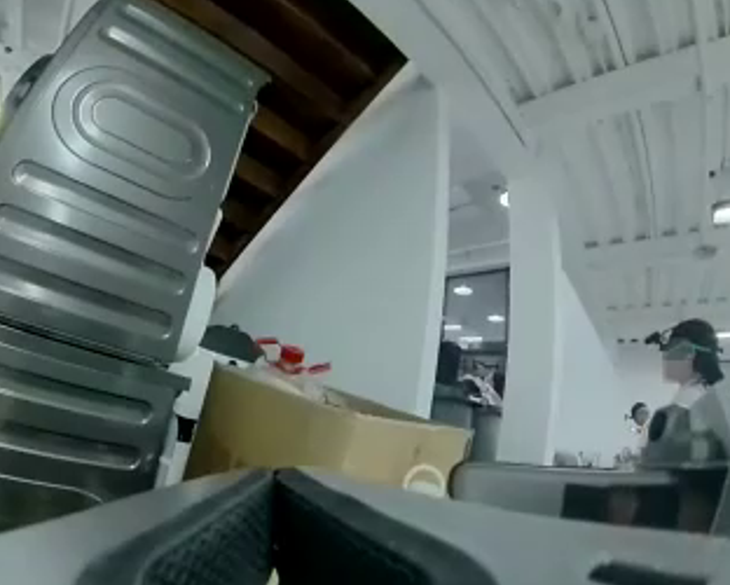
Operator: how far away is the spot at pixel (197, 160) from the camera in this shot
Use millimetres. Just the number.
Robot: 695
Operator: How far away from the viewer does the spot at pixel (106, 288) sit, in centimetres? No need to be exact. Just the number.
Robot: 53
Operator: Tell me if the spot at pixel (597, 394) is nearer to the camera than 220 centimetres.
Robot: nope
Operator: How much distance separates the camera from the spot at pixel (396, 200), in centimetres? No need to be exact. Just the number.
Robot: 158
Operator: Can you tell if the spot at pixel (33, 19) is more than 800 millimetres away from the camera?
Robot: yep
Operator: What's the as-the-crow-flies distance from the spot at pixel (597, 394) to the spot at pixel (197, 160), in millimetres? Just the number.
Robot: 5744
